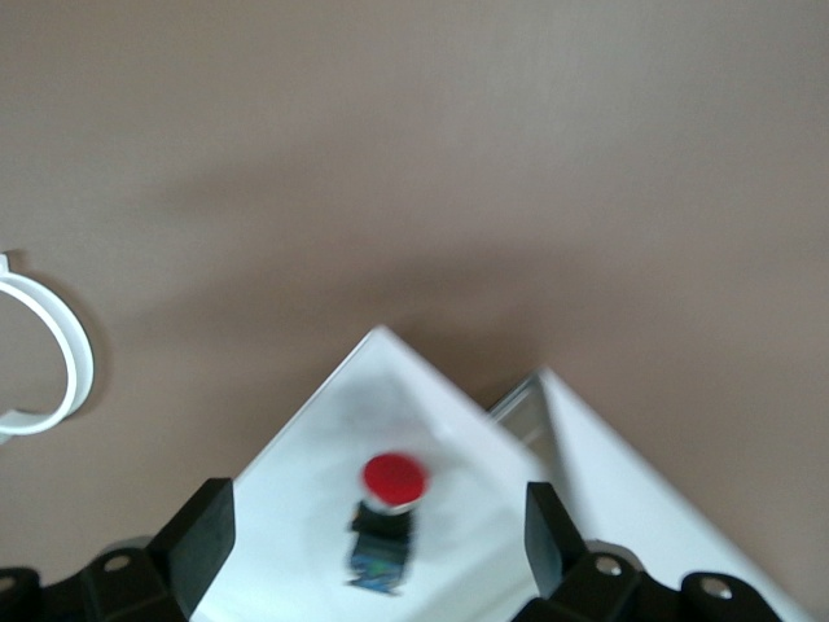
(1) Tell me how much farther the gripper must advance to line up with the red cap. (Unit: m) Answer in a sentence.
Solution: The fingertips would draw even with the red cap after a forward move of 0.123 metres.
